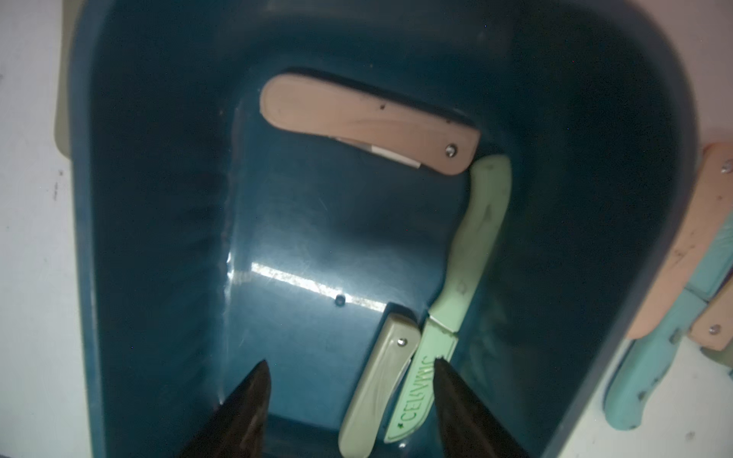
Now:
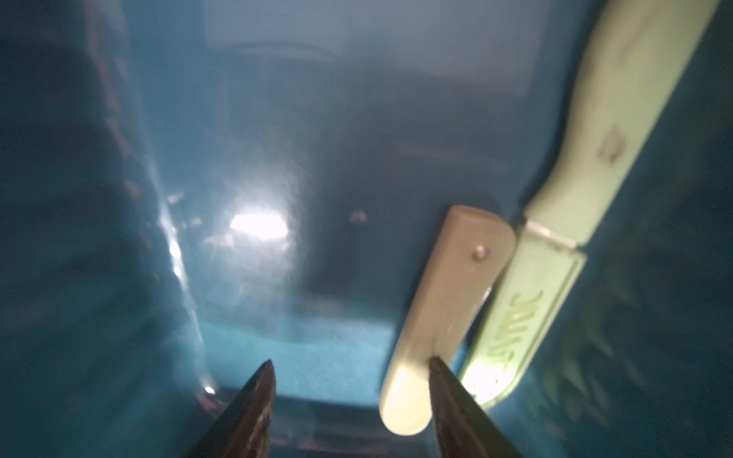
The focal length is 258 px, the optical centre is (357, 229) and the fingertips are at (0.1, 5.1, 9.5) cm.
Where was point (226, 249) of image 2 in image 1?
[258, 305]
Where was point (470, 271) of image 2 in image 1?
[397, 351]
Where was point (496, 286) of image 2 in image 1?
[412, 357]
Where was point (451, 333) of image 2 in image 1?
[386, 388]
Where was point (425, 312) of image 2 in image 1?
[372, 373]
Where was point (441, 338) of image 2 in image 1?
[380, 391]
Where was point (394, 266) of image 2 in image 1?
[358, 332]
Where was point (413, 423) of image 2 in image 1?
[358, 451]
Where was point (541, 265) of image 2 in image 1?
[437, 340]
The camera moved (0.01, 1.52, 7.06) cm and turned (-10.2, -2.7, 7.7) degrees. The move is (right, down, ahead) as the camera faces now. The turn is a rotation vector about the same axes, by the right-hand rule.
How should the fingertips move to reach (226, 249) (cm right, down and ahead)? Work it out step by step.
Match in image 1: (258, 305)
Lens distortion: small
Corrected for the turn = (258, 305) rotated by (10.2, 2.7, -7.7) degrees = (283, 267)
Disparity in x = 283 - 226 = 57 px
Pixels from centre = 283 - 357 = -74 px
Depth = (focal length * move right - pixels from centre * move ahead) / disparity = (258 * 0.01 - (-74) * 7.06) / 57 = (2.58 - (-522.44)) / 57 = 525.02 / 57 = 9.2 cm
Right of the camera = (x - centre x) * depth / focal length = (226 - 357) * 9.2 / 258 = -4.7 cm
Down from the camera = (y - centre y) * depth / focal length = (249 - 229) * 9.2 / 258 = 0.7 cm
From the fingertips = (right, down, depth) - fingertips = (-4.7, 0.7, 9.2) - (0.1, 5.1, 9.5) = (-4.8, -4.4, -0.3) cm
If I closed now, would that point be between the fingertips? no
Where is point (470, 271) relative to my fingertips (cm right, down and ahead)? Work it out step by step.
Match in image 1: (397, 351)
Lens distortion: small
Corrected for the turn = (397, 351) rotated by (10.2, 2.7, -7.7) degrees = (419, 293)
Disparity in x = 419 - 470 = -51 px
Pixels from centre = 419 - 357 = 62 px
Depth = (focal length * move right - pixels from centre * move ahead) / disparity = (258 * 0.01 - 62 * 7.06) / (-51) = (2.58 - 437.72) / (-51) = -435.14 / (-51) = 8.5 cm
Right of the camera = (x - centre x) * depth / focal length = (470 - 357) * 8.5 / 258 = 3.7 cm
Down from the camera = (y - centre y) * depth / focal length = (271 - 229) * 8.5 / 258 = 1.4 cm
From the fingertips = (right, down, depth) - fingertips = (3.7, 1.4, 8.5) - (0.1, 5.1, 9.5) = (3.6, -3.7, -1.0) cm
If I closed now, would that point be between the fingertips? no
